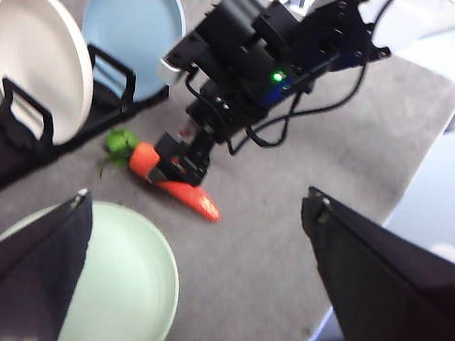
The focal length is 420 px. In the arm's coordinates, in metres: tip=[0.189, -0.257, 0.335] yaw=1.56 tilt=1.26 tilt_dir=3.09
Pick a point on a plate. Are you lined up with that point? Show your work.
Plate: pixel (112, 271)
Spot straight below the gripper: below the picture
Offset right in the picture ≈ -0.061 m
Offset up in the picture ≈ 0.168 m
Picture right, in the arm's axes = (cos(yaw), sin(yaw)) = (cos(1.56), sin(1.56)) = (0.011, 1.000)
Picture up, in the arm's axes = (-sin(yaw), cos(yaw)) = (-1.000, 0.011)
Move = offset right × picture right + offset up × picture up = -0.061 × (0.011, 1.000) + 0.168 × (-1.000, 0.011) = (-0.169, -0.059) m
Goal = tip + move = (0.189, -0.257) + (-0.169, -0.059) = (0.020, -0.316) m
Length of the move = √((-0.169)² + (-0.059)²) = 0.179 m
Lined up (within 0.02 m)? 0.179 ≥ 0.02, so no
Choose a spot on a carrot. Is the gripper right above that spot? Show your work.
Carrot: pixel (174, 184)
Spot straight below the gripper: below the picture
Offset right in the picture ≈ -0.001 m
Offset up in the picture ≈ 0.275 m
Picture right, in the arm's axes = (cos(yaw), sin(yaw)) = (cos(1.56), sin(1.56)) = (0.011, 1.000)
Picture up, in the arm's axes = (-sin(yaw), cos(yaw)) = (-1.000, 0.011)
Move = offset right × picture right + offset up × picture up = -0.001 × (0.011, 1.000) + 0.275 × (-1.000, 0.011) = (-0.275, 0.002) m
Goal = tip + move = (0.189, -0.257) + (-0.275, 0.002) = (-0.086, -0.255) m
Length of the move = √((-0.275)² + 0.002²) = 0.275 m
Lined up (within 0.02 m)? 0.275 ≥ 0.02, so no
